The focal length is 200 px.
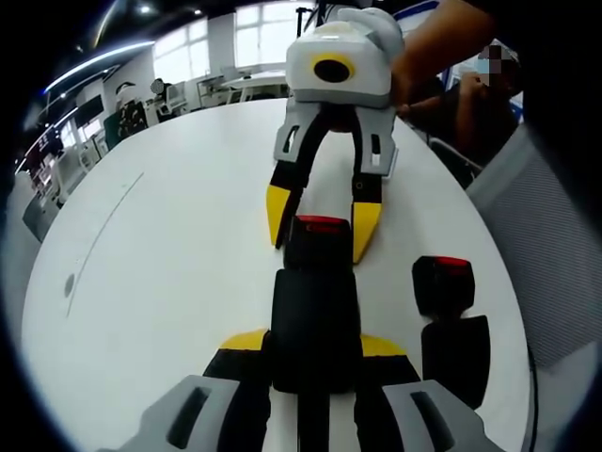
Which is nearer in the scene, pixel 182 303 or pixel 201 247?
pixel 182 303

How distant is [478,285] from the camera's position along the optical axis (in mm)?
139

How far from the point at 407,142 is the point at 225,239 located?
359 millimetres

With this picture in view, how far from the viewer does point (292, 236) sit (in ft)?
0.46

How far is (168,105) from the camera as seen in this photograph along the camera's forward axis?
78.98 inches

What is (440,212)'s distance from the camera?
0.20 meters

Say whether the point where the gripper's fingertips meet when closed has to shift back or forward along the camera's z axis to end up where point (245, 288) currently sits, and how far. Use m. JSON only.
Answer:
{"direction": "forward", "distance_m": 0.026}

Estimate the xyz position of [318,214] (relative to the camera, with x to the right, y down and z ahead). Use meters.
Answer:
(0.008, -0.025, 0.189)

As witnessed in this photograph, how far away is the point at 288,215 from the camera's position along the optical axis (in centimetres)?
15.8

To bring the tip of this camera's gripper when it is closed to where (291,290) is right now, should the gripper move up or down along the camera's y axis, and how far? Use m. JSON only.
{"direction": "up", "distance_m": 0.031}

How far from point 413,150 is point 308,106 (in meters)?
0.25

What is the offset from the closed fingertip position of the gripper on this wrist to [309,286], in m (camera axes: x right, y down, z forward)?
(-0.004, -0.032, -0.002)

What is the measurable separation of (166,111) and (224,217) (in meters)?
3.58

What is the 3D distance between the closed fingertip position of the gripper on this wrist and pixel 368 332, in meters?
0.04

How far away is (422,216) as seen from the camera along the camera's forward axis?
19.3 cm

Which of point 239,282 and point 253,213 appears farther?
point 253,213

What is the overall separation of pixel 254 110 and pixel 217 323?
20.55 inches

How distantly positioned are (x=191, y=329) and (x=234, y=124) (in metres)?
0.42

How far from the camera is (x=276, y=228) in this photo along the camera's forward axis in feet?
0.52

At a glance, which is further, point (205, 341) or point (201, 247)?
point (201, 247)

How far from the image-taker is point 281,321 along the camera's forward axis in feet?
0.32

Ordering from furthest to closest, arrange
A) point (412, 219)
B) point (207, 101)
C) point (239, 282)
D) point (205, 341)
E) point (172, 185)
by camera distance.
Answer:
point (207, 101) > point (172, 185) > point (412, 219) > point (239, 282) > point (205, 341)

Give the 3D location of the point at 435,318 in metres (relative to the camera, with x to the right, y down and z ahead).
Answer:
(0.093, 0.058, 0.118)

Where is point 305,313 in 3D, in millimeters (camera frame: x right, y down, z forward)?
(-3, 38, 100)

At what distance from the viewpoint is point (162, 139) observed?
0.37 meters

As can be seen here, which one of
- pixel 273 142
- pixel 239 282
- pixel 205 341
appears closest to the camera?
pixel 205 341

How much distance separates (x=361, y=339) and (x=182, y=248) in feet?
0.56
